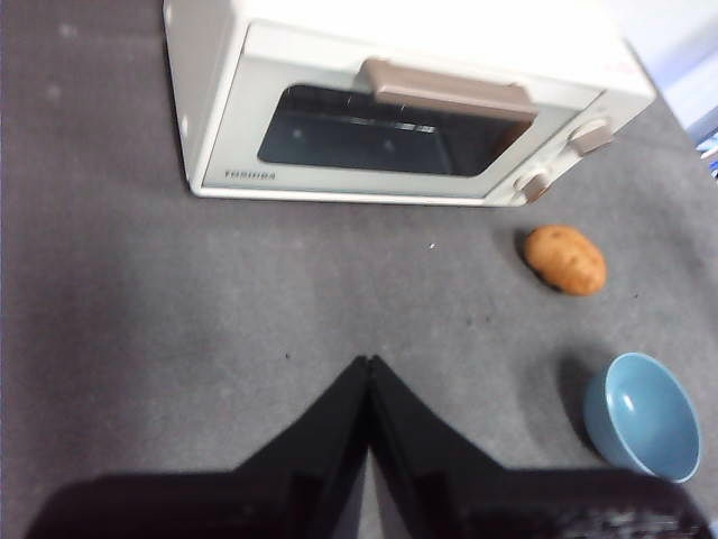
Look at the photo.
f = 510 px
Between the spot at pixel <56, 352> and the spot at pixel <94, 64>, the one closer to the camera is the spot at pixel <56, 352>.
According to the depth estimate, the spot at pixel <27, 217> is 36.8cm from the camera.
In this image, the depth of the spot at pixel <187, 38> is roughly 37.7cm.
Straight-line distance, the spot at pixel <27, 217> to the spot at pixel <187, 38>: 17.4cm.
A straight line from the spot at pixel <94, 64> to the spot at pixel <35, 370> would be 27.2cm long.
